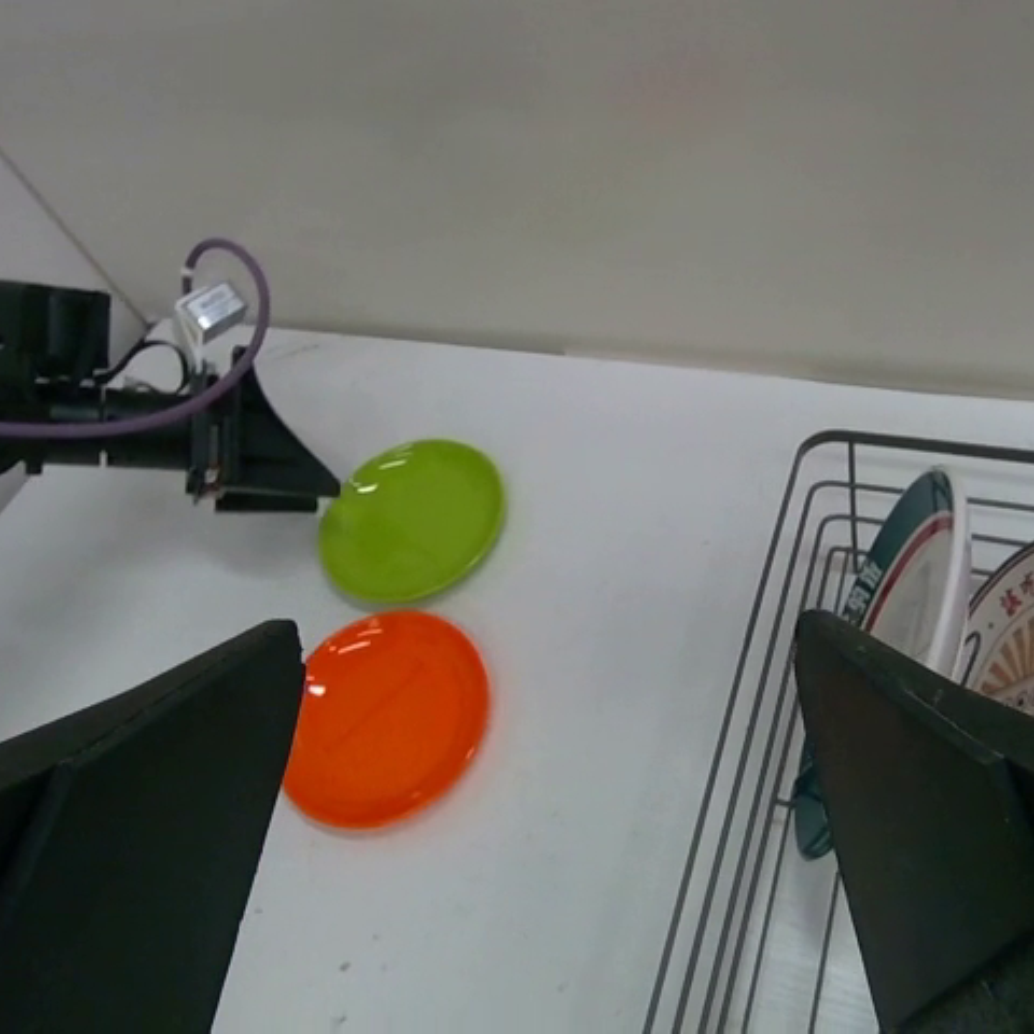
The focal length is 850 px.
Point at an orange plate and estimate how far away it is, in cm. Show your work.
Position in the image: (397, 701)
Edge pixels: (370, 828), (412, 612)
Apparent size = √((412 - 370)² + (828 - 612)²) = 220 px
Actual size ≈ 14.6 cm
Distance = focal length × actual size / apparent size = 850 × 14.6 / 220 = 56.4 cm
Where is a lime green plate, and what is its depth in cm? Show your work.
Position in the image: (412, 522)
Edge pixels: (323, 566), (498, 478)
Apparent size = √((498 - 323)² + (566 - 478)²) = 196 px
Actual size ≈ 14.9 cm
Distance = focal length × actual size / apparent size = 850 × 14.9 / 196 = 64.6 cm
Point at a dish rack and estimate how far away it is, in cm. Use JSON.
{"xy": [761, 957], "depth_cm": 44.1}
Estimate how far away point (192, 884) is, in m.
0.106
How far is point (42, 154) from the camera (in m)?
0.763
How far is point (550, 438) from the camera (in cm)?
68.5
